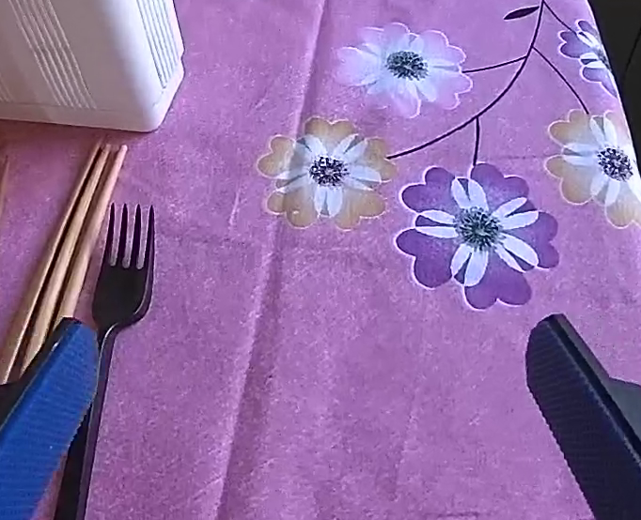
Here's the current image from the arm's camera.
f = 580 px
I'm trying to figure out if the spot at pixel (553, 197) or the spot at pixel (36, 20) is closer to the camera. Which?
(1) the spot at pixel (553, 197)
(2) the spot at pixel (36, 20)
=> (2)
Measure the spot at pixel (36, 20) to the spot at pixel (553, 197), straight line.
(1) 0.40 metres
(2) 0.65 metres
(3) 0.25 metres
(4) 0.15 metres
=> (3)
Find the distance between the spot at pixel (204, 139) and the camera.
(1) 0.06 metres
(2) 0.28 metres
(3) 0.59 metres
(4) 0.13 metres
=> (2)
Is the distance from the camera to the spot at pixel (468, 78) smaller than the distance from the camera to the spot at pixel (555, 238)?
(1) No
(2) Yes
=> (1)
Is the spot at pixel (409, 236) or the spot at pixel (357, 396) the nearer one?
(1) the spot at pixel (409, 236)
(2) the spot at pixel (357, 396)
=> (2)
